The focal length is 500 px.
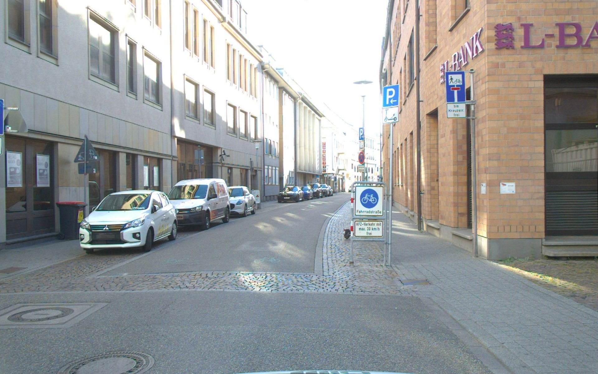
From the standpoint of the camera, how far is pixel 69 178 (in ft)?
50.6

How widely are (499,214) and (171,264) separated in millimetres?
6709

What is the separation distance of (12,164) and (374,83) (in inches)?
433

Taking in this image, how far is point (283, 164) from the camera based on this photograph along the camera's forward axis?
54.4 m

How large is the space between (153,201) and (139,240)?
1.50 m

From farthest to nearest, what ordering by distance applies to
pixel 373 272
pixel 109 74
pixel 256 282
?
pixel 109 74
pixel 373 272
pixel 256 282

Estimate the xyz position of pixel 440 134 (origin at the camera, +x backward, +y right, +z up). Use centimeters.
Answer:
(-1408, 383, 132)

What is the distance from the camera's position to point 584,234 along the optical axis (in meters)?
10.4

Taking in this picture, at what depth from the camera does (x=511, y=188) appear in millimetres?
10123

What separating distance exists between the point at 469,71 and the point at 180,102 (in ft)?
60.4

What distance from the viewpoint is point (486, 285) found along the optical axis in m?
7.86

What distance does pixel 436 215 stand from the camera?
51.6ft

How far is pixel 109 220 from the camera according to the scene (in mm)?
12158

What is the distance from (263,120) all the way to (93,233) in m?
34.1

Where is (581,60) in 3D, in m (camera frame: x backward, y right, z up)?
(-10.09, 5.58, 2.35)

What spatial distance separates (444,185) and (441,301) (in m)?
7.24

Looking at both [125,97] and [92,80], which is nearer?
[92,80]

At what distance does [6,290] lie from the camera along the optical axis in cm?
809

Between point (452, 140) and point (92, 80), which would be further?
point (92, 80)

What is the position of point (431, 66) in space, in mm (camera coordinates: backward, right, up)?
(-15143, 3841, 3362)

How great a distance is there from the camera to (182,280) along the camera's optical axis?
27.9 feet

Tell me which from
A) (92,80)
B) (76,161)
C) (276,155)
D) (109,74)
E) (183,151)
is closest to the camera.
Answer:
(76,161)

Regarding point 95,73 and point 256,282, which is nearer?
point 256,282
